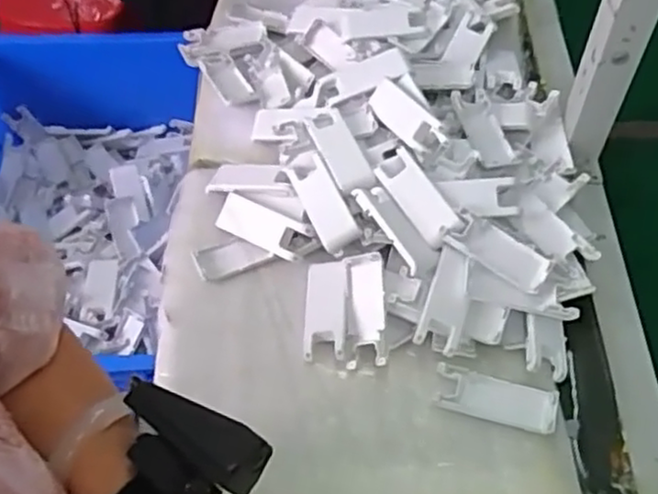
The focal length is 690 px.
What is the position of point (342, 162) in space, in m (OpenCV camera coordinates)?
(0.014, -0.083, 0.686)

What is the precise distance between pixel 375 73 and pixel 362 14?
0.120 metres

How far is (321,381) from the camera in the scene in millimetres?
617

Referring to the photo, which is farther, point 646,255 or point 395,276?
point 646,255

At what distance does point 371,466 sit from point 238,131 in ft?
1.327

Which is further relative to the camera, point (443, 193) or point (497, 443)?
point (443, 193)

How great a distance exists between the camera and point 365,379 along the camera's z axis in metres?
0.616

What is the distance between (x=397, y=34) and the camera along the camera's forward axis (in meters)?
0.787

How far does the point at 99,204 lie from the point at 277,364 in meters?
0.445

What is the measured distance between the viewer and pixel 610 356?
616mm

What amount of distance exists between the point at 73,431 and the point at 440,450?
0.325 m

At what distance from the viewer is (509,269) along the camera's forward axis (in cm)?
63.1

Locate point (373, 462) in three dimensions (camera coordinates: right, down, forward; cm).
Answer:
(3.7, 17.8, 57.1)

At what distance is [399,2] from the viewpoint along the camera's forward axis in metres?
0.830

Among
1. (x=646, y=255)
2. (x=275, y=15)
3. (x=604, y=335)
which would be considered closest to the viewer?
(x=604, y=335)

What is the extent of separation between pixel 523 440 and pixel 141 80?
2.407 ft

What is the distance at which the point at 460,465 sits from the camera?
56.5 cm

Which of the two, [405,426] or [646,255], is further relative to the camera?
[646,255]

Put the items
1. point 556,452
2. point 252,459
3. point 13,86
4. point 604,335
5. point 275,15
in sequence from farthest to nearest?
point 13,86
point 275,15
point 604,335
point 556,452
point 252,459

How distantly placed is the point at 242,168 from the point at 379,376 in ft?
0.857

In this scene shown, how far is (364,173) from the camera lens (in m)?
0.676

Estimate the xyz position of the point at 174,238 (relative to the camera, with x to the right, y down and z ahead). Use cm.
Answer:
(-16.1, -0.9, 72.0)

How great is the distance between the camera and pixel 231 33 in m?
0.863
